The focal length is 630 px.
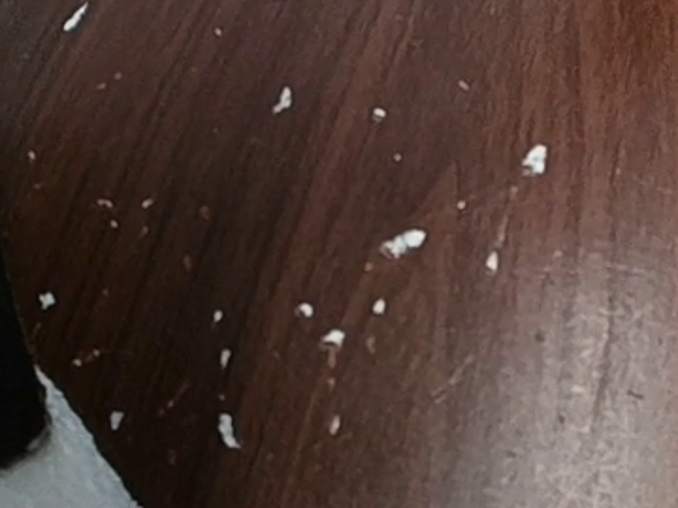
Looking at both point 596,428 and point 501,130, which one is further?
point 501,130

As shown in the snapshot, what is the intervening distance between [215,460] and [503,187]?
0.07 metres

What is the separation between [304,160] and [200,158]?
2.1 centimetres

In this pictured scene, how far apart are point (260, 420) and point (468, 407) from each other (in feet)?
0.12

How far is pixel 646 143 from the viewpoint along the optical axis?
0.12 meters

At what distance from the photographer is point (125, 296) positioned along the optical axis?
0.12 meters

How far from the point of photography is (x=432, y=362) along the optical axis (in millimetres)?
108

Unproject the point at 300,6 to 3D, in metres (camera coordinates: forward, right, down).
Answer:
(0.142, -0.009, -0.059)

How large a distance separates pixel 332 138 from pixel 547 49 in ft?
0.18

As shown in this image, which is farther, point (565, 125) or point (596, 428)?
point (565, 125)

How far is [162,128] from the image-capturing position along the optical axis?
5.13 inches

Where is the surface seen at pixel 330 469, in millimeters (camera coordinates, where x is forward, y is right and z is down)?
(102, -2, 36)

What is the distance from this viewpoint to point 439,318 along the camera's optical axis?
4.38 inches

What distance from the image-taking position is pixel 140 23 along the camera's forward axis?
0.472ft

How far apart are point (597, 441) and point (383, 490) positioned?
39mm

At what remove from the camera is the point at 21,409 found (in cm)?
9.4

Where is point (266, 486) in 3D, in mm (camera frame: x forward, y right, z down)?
(101, -12, 39)

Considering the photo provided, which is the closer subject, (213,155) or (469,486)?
(469,486)

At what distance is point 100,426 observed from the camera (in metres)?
0.11

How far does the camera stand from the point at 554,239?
116mm
